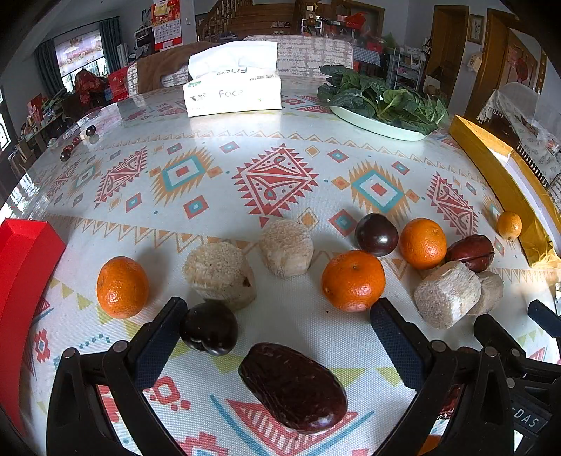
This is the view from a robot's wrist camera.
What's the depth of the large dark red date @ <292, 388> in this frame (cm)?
6.8 cm

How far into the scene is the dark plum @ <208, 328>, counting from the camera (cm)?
8.7 cm

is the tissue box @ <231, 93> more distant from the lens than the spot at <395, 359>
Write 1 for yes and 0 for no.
1

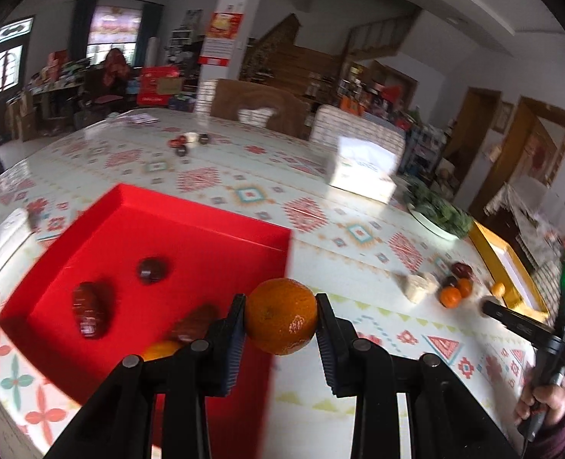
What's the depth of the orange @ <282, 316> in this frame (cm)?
9.4 cm

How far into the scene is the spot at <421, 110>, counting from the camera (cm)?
370.0 cm

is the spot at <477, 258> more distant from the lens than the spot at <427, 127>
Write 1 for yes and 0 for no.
0

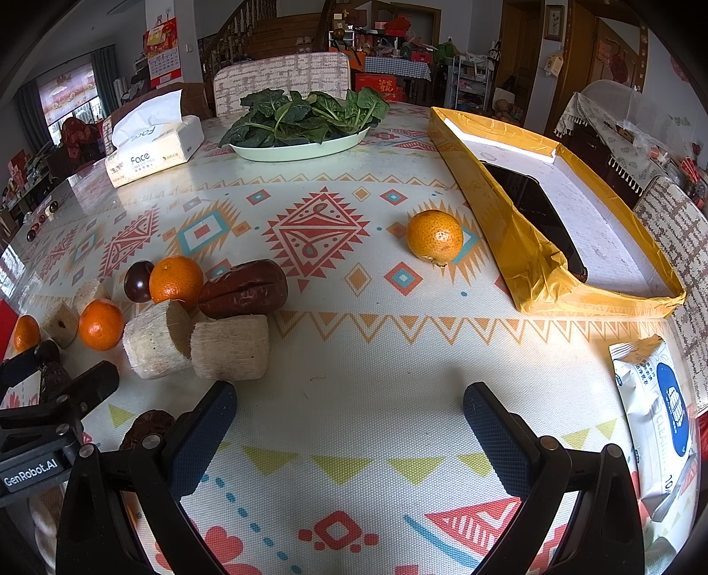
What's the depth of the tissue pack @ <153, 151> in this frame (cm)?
24.6 cm

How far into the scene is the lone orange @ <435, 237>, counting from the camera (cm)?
14.0 cm

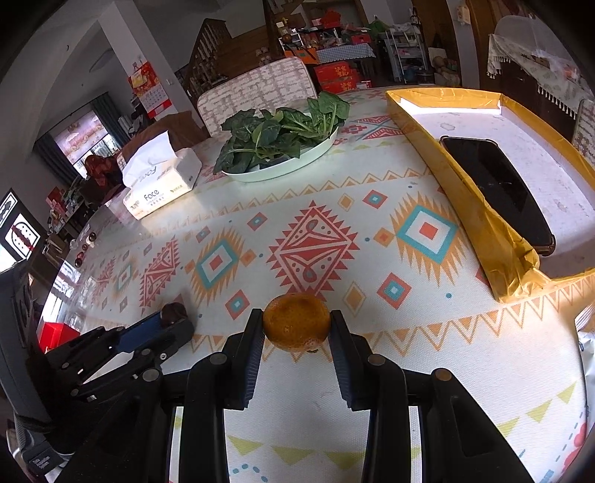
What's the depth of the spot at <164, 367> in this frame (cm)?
15.5 cm

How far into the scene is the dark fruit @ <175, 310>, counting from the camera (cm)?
16.1 cm

